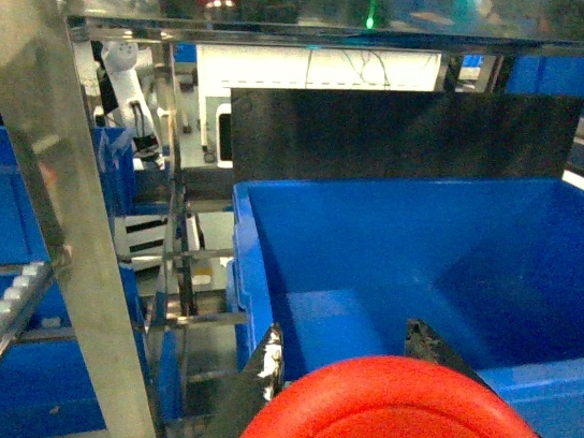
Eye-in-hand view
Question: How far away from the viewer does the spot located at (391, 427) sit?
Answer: 58 millimetres

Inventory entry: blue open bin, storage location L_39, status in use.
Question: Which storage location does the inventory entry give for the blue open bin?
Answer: The entry gives the storage location as L_39.

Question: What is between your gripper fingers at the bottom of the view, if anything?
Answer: A rounded red object

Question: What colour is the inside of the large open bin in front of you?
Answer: Blue

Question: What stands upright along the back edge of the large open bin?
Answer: A dark, flat panel

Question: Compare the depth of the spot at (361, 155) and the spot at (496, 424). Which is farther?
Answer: the spot at (361, 155)

